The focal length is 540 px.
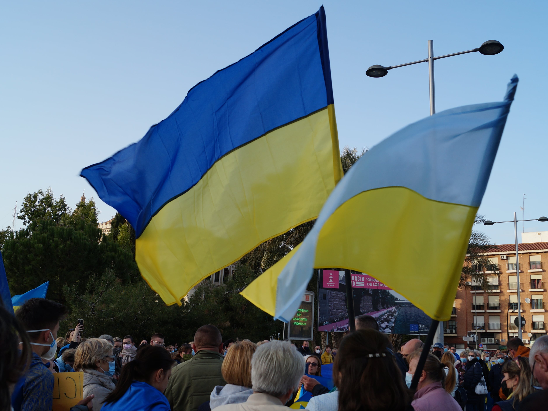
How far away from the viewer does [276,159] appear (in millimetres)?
4666

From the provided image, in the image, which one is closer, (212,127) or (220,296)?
(212,127)

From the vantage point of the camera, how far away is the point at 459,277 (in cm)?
287

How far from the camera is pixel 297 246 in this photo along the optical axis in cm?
280

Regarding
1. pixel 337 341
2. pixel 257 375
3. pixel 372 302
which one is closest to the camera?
pixel 257 375

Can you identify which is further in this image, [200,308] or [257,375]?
[200,308]

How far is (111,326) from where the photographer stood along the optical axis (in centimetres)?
2501

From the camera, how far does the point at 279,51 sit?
15.9 ft

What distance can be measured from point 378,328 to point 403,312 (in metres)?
18.2

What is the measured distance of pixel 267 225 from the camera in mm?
4566

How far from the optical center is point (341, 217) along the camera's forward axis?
3533 mm

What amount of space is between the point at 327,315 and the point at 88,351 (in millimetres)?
16989

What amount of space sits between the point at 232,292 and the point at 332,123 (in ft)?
97.2

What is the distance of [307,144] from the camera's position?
4567 mm

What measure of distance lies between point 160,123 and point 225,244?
1.40 meters

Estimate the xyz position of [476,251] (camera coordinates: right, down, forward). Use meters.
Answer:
(11.31, 2.57, 29.57)

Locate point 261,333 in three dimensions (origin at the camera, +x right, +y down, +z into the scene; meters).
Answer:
(-0.76, 7.52, 31.57)

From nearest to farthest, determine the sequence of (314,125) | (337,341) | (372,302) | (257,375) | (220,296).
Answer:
(257,375) < (314,125) < (372,302) < (337,341) < (220,296)

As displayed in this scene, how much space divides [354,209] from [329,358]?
38.3 feet

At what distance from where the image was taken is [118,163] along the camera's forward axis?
522 cm

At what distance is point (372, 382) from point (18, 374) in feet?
5.37

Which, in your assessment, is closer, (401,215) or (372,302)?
(401,215)

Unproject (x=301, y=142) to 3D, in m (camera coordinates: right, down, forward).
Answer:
(0.24, -0.54, 4.60)
